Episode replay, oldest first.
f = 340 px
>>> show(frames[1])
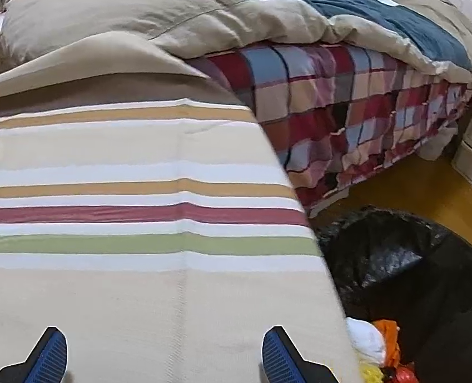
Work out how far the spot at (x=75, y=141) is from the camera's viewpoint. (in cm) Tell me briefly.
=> 21.6 centimeters from the camera.
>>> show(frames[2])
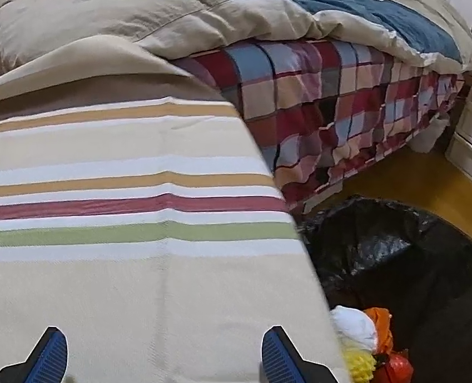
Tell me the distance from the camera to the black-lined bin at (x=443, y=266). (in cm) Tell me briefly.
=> Around 30.2 centimeters.
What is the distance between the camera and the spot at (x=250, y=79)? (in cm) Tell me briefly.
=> Roughly 47.2 centimeters.
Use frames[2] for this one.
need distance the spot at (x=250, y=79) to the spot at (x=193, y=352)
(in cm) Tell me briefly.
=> Roughly 41.8 centimeters in a straight line.
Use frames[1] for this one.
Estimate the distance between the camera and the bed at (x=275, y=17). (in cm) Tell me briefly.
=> 43.0 centimeters.
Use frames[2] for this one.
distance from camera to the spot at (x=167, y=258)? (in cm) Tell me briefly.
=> I'd estimate 15.2 centimeters.
